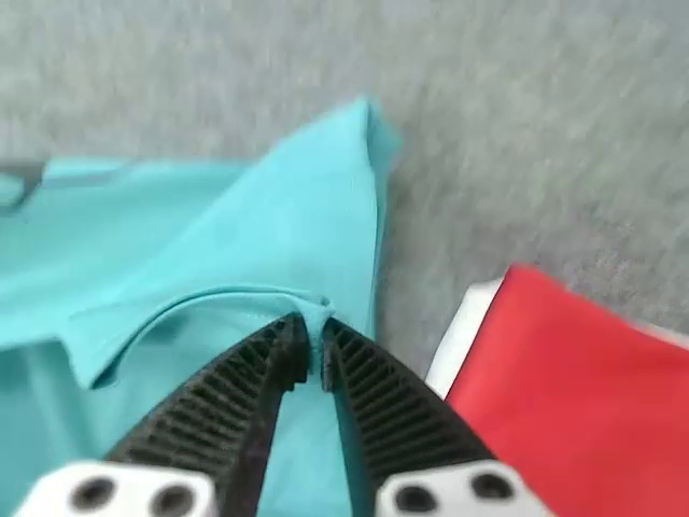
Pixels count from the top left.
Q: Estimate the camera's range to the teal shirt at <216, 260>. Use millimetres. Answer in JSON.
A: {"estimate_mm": 189}
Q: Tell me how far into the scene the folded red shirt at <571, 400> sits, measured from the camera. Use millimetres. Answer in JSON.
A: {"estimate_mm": 222}
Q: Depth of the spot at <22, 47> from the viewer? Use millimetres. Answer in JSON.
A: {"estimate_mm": 227}
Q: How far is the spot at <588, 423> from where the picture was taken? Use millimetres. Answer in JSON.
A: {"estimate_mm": 222}
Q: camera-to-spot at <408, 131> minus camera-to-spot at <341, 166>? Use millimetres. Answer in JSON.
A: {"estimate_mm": 50}
